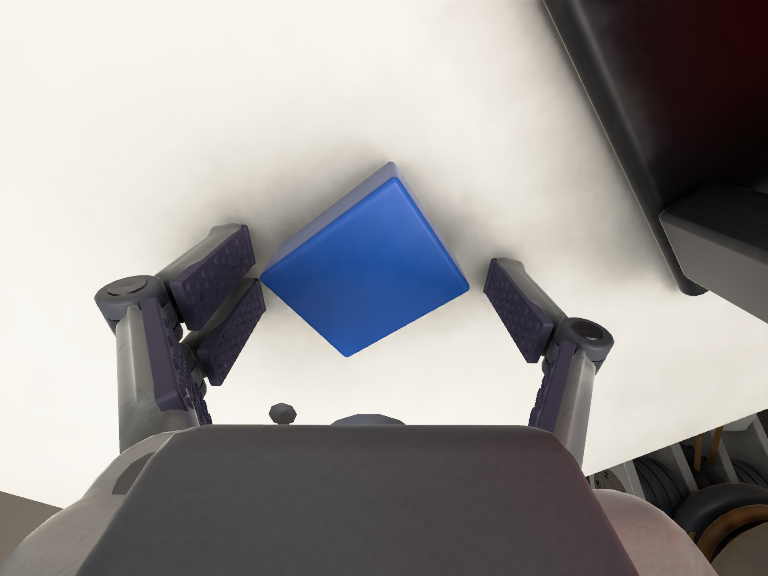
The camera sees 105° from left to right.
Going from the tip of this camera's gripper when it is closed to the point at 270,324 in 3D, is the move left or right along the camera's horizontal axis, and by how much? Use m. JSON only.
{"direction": "left", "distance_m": 0.054}

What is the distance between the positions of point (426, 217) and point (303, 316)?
5.9 cm

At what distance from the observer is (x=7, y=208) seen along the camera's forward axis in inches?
4.68

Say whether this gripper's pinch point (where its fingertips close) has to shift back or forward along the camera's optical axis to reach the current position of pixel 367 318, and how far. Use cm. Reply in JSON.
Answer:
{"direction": "back", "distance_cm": 1.8}

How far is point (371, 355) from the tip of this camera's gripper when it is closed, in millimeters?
54

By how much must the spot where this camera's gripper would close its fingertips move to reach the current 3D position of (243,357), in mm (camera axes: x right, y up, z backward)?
(-74, -43, -33)

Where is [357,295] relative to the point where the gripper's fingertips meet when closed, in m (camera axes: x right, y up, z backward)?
(-0.005, -0.007, 0.024)

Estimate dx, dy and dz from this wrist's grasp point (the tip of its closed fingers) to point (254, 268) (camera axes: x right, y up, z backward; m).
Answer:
(-0.055, 0.005, -0.003)

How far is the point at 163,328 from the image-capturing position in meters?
0.07

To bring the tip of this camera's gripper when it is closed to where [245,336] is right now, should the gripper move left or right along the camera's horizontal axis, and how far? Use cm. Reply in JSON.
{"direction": "left", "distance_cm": 5.4}

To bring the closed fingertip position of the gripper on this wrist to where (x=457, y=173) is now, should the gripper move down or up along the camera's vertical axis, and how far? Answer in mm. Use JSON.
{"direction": "up", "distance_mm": 41}

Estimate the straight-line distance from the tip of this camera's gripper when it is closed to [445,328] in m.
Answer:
0.05

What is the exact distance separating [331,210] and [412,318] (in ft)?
0.17

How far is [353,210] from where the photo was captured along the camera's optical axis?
92mm

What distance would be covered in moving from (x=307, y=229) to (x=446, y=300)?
0.194ft

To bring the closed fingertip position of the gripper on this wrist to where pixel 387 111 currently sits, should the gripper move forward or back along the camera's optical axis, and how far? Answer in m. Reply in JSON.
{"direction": "back", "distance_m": 0.029}

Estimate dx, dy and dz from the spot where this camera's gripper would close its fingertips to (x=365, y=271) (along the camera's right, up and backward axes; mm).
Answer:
(-2, 2, 29)

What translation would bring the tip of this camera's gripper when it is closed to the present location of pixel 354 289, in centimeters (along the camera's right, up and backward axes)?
(-0.6, -0.4, 2.5)

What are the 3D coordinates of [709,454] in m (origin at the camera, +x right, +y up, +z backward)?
(0.504, -0.258, -0.460)

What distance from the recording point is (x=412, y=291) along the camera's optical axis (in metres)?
0.11
